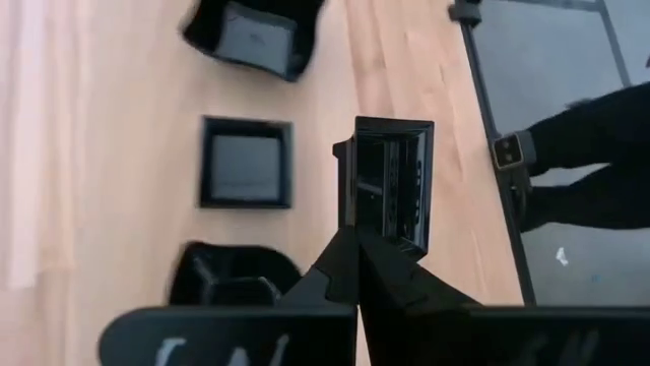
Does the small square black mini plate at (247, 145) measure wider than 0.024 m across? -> yes
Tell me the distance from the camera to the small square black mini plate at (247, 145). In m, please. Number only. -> 0.228
